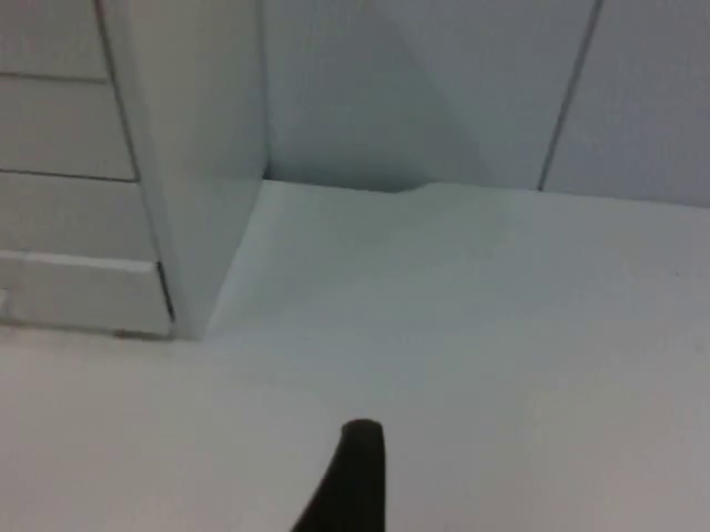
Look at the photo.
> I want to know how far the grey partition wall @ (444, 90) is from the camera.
It's 637 millimetres away.
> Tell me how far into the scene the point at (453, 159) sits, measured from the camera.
The depth is 691 millimetres.
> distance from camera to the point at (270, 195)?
I'd say 696 millimetres.
